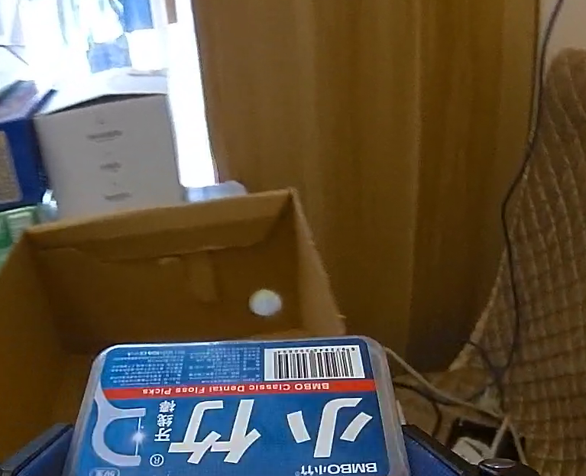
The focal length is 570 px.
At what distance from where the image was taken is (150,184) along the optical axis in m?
0.545

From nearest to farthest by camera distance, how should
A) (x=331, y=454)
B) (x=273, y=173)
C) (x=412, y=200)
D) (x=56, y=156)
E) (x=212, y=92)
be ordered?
(x=331, y=454)
(x=56, y=156)
(x=212, y=92)
(x=273, y=173)
(x=412, y=200)

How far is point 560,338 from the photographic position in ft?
2.257

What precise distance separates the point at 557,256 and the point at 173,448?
0.697m

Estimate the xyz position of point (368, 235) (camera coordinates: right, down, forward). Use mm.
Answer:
(113, -4, 850)

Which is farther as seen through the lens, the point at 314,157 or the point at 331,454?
the point at 314,157

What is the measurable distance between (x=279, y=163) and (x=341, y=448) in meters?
0.668

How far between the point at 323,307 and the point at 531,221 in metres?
0.536

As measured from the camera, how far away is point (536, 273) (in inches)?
29.11

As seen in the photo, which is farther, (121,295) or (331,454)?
(121,295)

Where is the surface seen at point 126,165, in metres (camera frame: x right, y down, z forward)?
(-0.158, -0.072, 0.530)

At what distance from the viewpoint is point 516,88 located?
79.4cm

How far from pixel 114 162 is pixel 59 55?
1.553m

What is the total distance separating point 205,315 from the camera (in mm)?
447

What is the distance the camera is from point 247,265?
431 millimetres

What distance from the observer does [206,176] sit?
74.4cm

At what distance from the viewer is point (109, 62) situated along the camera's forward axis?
189.3cm

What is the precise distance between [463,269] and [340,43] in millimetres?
433

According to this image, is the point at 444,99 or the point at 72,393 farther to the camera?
the point at 444,99

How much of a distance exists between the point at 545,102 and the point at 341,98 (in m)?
0.270

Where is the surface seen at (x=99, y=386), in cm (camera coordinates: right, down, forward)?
(-4.5, 3.4, 12.4)

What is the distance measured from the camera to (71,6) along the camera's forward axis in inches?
69.22

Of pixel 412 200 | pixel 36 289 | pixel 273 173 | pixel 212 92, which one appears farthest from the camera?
pixel 412 200
